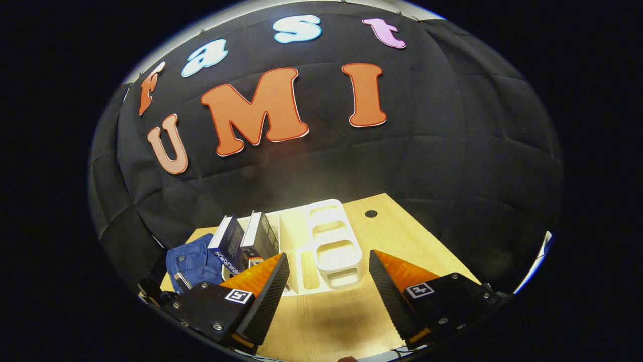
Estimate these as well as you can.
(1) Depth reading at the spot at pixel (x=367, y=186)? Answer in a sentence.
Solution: The z-distance from the camera to the spot at pixel (x=367, y=186) is 0.735 meters.
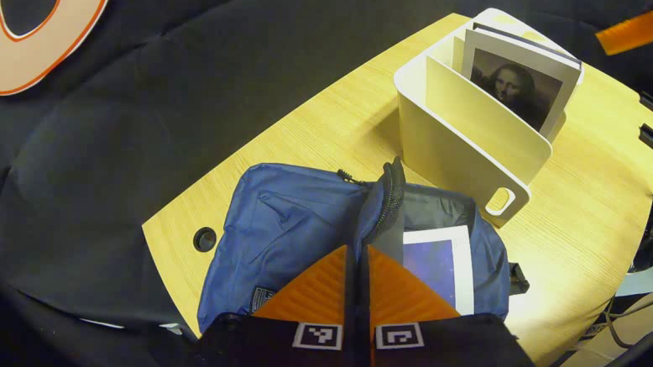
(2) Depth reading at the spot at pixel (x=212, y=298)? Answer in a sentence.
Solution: The z-distance from the camera to the spot at pixel (x=212, y=298) is 0.310 meters.
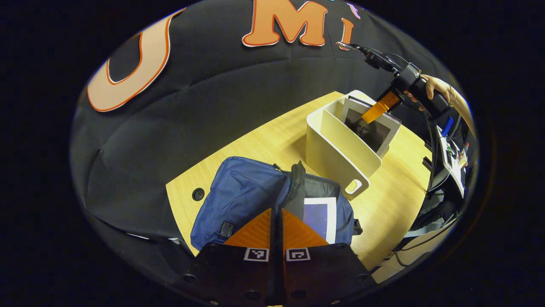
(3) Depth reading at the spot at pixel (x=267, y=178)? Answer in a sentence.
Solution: The z-distance from the camera to the spot at pixel (x=267, y=178) is 0.348 meters.
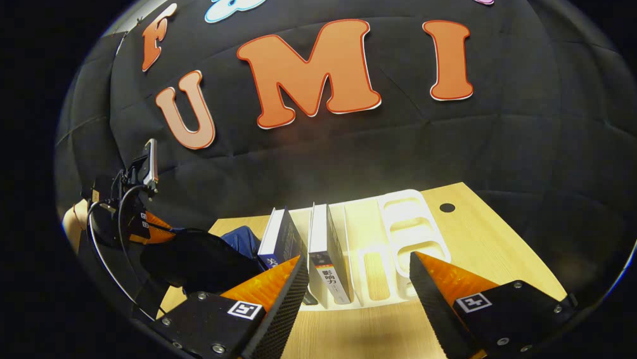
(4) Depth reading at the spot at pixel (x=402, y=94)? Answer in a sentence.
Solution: The z-distance from the camera to the spot at pixel (x=402, y=94) is 0.486 meters.
